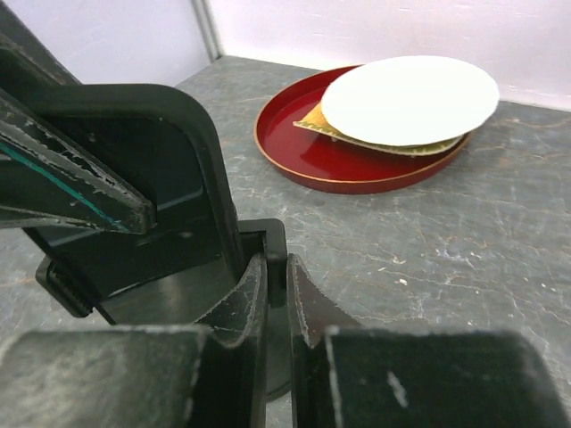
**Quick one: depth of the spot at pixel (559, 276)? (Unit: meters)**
0.304 m

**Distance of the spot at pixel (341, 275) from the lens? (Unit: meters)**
0.343 m

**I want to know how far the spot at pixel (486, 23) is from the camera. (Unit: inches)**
19.0 in

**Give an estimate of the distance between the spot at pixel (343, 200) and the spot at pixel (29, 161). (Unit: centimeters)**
35.7 cm

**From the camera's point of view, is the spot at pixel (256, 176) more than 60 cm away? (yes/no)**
no

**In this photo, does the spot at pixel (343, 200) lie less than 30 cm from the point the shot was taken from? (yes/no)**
no

